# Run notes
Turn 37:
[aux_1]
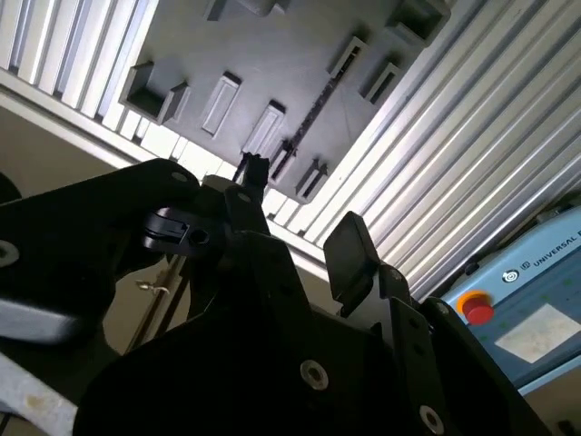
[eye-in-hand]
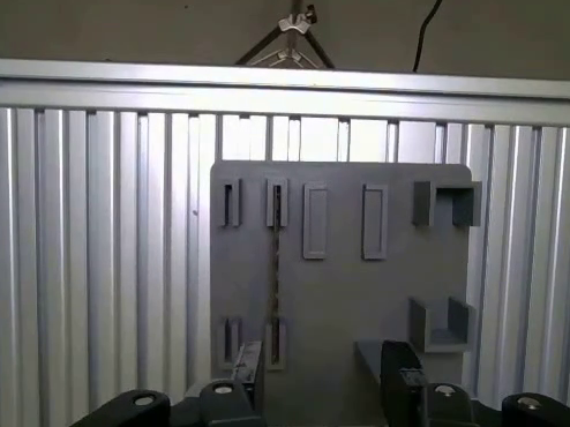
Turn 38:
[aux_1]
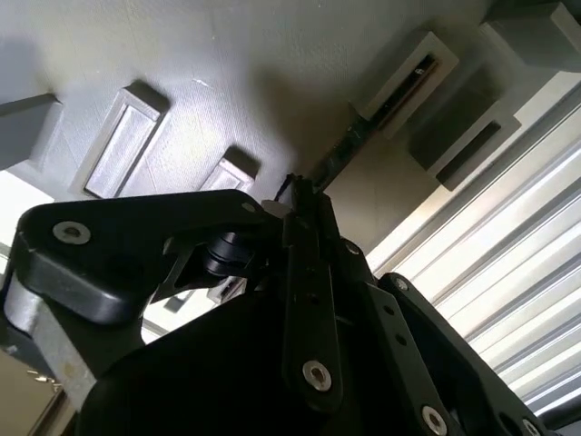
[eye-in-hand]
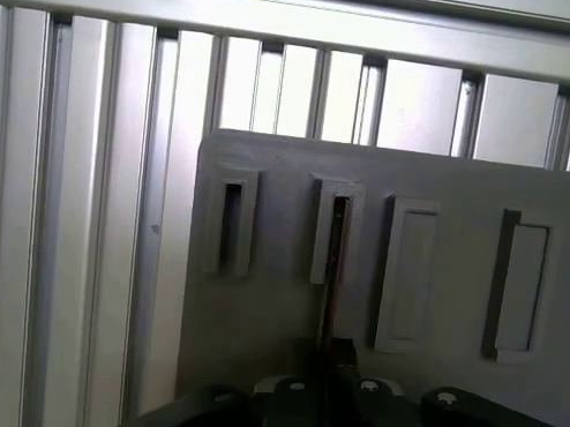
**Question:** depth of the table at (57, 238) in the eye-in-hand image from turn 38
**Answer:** 17.7 centimetres

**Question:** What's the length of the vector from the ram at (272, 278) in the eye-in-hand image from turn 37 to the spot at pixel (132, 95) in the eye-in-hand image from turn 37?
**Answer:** 18.0 centimetres

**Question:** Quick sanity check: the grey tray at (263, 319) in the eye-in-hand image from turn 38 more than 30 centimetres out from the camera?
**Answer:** No

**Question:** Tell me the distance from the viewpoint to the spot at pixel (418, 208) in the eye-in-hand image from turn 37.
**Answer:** 35.0 centimetres

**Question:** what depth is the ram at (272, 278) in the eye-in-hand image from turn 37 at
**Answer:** 35.8 centimetres

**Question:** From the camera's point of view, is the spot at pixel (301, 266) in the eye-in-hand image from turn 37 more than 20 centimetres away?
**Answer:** Yes

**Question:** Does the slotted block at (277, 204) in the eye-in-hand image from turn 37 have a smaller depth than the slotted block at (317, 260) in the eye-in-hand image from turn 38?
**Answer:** No

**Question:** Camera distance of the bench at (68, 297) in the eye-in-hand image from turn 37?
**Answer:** 36.3 centimetres

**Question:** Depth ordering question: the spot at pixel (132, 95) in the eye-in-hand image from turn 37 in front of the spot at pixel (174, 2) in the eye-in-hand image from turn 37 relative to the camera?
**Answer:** Yes

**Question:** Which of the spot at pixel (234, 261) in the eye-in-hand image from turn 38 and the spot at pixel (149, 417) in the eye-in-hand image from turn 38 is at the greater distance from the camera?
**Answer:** The spot at pixel (234, 261) in the eye-in-hand image from turn 38

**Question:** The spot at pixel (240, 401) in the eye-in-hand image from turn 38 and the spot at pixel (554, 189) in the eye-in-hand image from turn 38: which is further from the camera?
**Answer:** The spot at pixel (554, 189) in the eye-in-hand image from turn 38

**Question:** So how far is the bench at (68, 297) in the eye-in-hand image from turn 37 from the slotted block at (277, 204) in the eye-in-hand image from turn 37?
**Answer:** 18.5 centimetres

